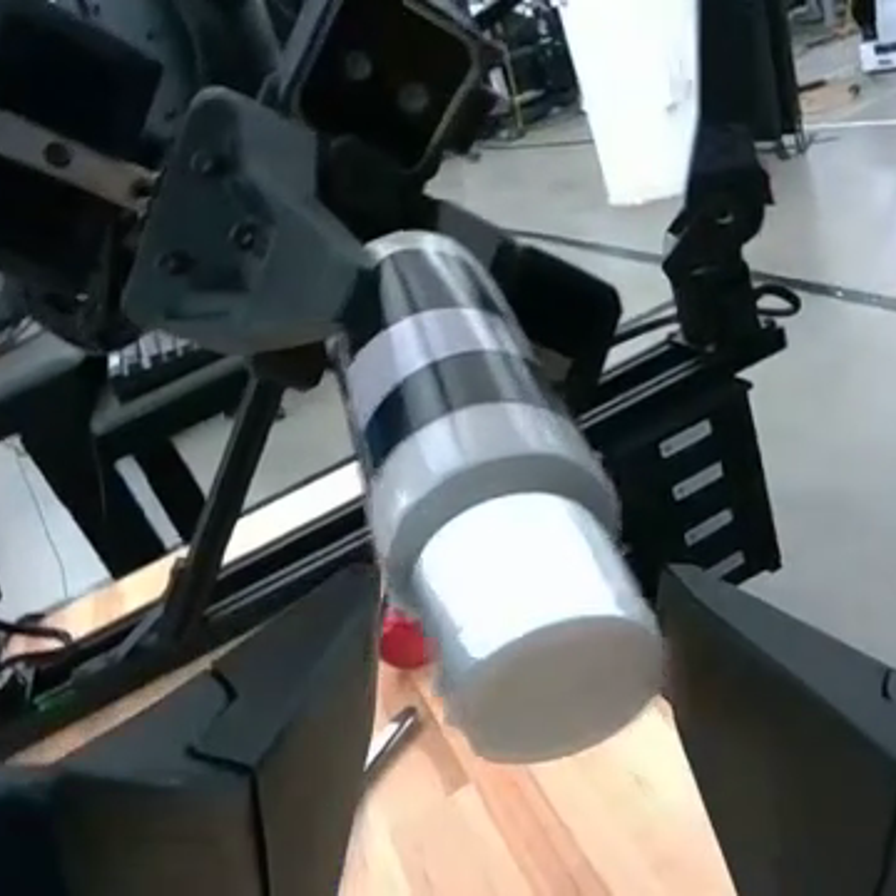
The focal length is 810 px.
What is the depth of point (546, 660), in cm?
8.5
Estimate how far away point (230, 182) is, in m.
0.184
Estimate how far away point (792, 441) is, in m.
2.026
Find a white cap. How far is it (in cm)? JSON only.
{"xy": [538, 623], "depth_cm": 8.4}
